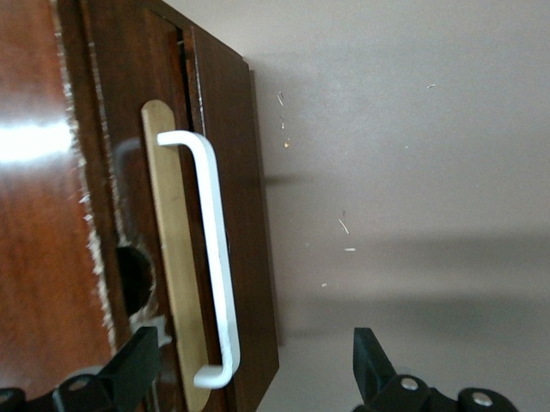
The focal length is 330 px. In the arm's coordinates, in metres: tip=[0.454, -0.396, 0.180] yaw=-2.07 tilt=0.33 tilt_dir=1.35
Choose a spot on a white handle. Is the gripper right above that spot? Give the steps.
White handle: at (212, 377)
Going straight down, the gripper lands at: (326, 238)
Error right in the image: about -0.042 m
Error up in the image: about -0.051 m
Image right, in the arm's axes = (cos(yaw), sin(yaw)) = (cos(-2.07), sin(-2.07)) = (-0.479, -0.878)
Image up, in the arm's axes = (-sin(yaw), cos(yaw)) = (0.878, -0.479)
Move = error right * image right + error up * image up = -0.042 * (-0.479, -0.878) + (-0.051) * (0.878, -0.479) = (-0.025, 0.061) m
Target = tip + move = (0.454, -0.396) + (-0.025, 0.061) = (0.429, -0.335) m
Length of the move = sqrt((-0.025)^2 + 0.061^2) = 0.066 m
Lined up (within 0.02 m)? 0.066 >= 0.02, so no
